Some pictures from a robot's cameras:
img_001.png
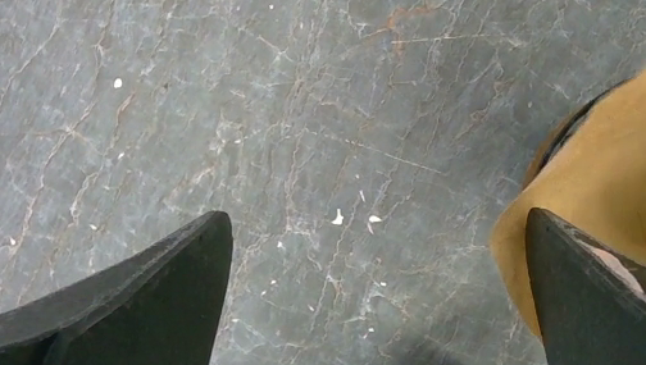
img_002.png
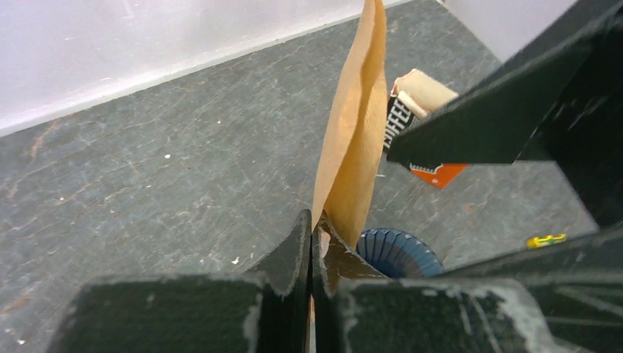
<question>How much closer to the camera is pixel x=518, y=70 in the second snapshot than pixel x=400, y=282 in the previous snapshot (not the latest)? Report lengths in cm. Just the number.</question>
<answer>24.6</answer>
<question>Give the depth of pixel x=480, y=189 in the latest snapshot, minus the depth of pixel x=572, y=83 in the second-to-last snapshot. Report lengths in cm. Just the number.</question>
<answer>18.0</answer>
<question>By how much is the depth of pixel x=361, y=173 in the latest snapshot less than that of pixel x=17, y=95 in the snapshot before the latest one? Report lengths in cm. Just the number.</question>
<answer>35.4</answer>
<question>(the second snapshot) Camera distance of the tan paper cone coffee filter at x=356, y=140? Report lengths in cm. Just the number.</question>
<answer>11.1</answer>
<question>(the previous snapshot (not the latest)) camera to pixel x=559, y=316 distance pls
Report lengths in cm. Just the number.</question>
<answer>11.7</answer>
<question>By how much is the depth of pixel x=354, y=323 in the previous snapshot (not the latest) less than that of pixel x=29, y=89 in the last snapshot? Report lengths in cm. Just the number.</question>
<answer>12.2</answer>
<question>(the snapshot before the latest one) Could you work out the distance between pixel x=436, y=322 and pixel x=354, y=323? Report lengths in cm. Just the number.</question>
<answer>5.5</answer>
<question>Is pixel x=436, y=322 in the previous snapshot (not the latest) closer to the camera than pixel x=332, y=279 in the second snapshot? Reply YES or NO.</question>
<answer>NO.</answer>
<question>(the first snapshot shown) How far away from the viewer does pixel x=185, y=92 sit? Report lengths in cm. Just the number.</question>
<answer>41.4</answer>
